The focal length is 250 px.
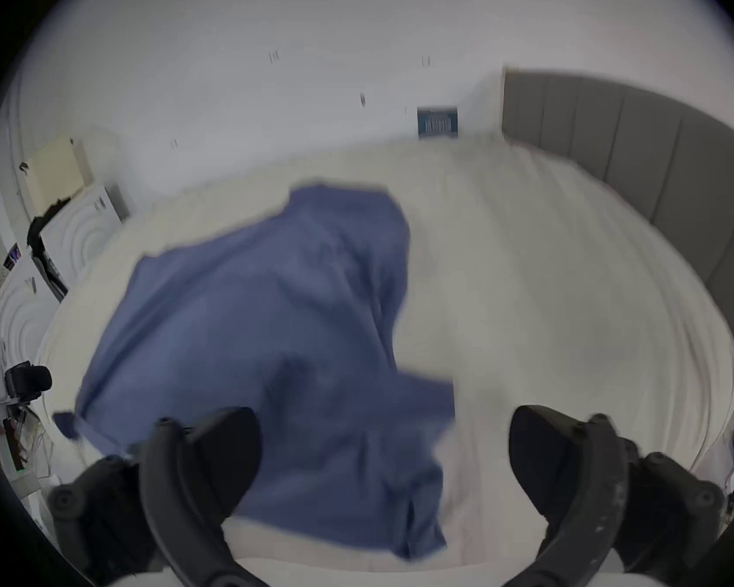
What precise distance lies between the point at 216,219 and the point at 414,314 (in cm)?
54.9

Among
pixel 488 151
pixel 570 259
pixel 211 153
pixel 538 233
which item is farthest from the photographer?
pixel 211 153

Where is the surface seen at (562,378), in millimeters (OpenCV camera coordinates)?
(185, 83, 178)

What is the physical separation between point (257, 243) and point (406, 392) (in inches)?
12.83

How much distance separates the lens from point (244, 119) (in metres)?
0.840

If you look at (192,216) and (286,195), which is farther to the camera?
(192,216)

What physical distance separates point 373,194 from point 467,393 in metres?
0.369

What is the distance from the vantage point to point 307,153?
3.159 ft

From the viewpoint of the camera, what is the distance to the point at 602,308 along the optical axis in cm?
20.8

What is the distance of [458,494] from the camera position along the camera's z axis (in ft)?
0.460

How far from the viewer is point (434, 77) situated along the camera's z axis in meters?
0.732

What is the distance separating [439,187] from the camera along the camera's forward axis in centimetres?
44.8

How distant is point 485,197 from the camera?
0.397 meters

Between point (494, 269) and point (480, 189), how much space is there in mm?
230

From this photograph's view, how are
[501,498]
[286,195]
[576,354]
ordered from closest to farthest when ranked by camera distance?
[501,498]
[576,354]
[286,195]

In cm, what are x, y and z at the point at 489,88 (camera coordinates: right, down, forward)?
(50.1, -88.1, 72.8)

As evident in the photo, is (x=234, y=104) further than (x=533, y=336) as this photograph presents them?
Yes

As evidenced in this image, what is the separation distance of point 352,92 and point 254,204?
26.80 inches

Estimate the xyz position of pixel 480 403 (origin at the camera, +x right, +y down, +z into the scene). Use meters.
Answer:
(0.097, 0.096, 0.186)

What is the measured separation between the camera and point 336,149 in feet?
3.129

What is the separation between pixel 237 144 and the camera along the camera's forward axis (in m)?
0.916

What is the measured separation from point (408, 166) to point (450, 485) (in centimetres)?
62.1

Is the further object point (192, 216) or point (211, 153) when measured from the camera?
point (211, 153)
